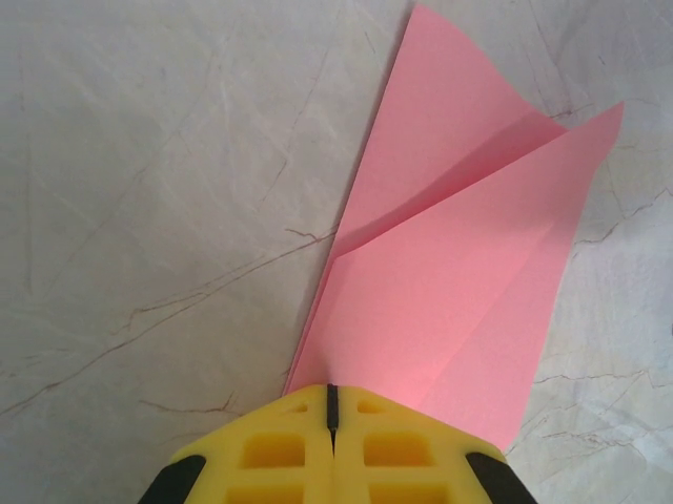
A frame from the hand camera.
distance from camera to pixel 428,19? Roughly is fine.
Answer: 9 cm.
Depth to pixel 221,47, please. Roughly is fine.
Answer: 7 cm.
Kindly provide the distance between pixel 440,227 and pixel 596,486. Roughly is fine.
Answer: 17 cm.
